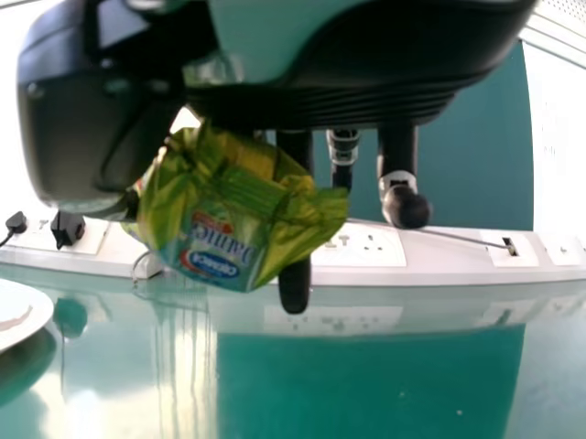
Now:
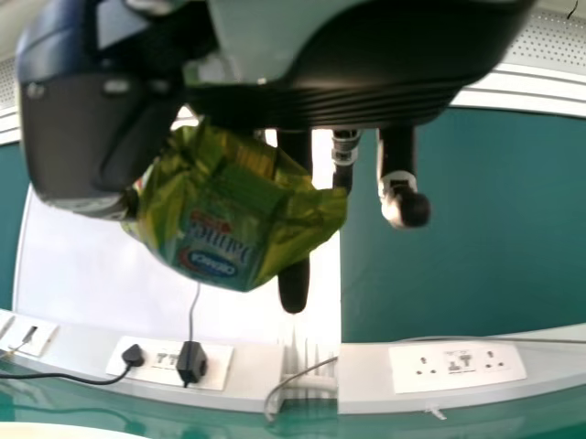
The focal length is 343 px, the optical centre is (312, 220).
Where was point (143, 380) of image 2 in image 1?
[24, 246]
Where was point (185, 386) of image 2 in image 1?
[60, 248]
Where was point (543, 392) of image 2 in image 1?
[423, 284]
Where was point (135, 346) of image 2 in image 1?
[19, 213]
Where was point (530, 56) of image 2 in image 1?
out of view
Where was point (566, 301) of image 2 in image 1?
[459, 203]
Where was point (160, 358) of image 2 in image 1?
[42, 224]
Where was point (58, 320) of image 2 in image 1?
out of view
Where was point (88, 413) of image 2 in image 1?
out of view
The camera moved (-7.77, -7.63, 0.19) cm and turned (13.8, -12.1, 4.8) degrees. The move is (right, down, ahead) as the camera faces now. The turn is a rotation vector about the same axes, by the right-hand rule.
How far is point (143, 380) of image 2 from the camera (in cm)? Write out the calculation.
Match in image 1: (24, 246)
Lens distortion: too large to triangulate
Estimated depth ≈ 51.2 cm
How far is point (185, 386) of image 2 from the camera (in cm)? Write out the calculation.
Match in image 1: (60, 248)
Lens distortion: too large to triangulate
Estimated depth ≈ 48.1 cm
